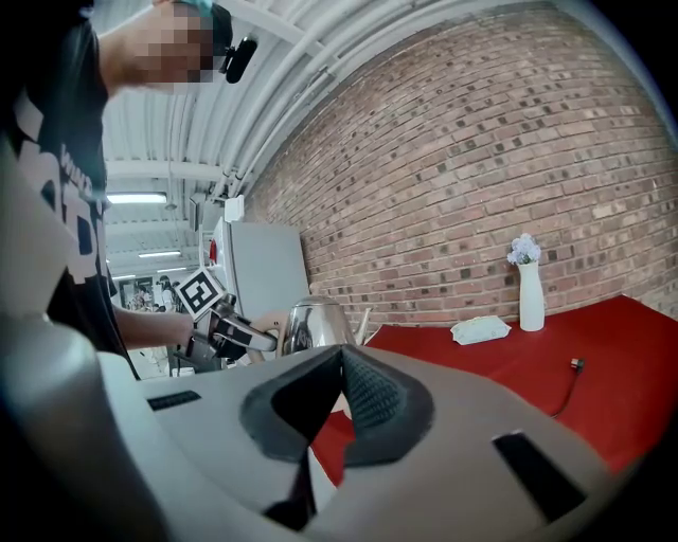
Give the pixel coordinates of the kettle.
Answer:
(314, 323)

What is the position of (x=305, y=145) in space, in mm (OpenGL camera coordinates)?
(-298, 1051, -1166)

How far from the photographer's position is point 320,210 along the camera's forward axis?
110.9cm

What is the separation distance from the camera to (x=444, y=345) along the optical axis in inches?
19.31

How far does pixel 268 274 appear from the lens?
0.957 metres

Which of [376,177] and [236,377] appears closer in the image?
[236,377]

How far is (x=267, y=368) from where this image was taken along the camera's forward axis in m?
0.070

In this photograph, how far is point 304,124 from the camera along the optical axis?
1167mm

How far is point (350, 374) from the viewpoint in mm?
92

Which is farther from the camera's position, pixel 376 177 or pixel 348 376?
pixel 376 177

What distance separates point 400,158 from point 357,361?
0.907m

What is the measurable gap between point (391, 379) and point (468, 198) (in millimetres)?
762

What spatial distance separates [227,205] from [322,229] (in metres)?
0.720

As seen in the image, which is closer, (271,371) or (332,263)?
(271,371)

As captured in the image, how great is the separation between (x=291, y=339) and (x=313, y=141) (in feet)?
4.739

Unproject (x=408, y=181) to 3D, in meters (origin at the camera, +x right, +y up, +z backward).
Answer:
(0.330, 0.417, -0.687)

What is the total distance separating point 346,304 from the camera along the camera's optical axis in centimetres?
102.6

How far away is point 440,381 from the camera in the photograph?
2.26 inches
